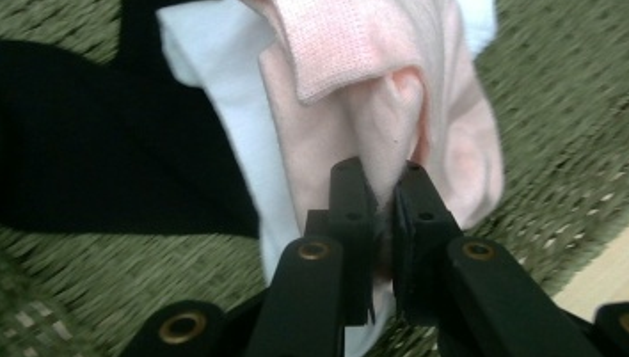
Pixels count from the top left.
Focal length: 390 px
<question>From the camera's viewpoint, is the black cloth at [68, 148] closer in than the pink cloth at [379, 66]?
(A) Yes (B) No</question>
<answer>B</answer>
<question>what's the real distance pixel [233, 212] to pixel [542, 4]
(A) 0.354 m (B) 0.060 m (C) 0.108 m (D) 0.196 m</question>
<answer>D</answer>
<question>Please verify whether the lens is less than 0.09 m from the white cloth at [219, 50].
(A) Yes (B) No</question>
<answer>B</answer>
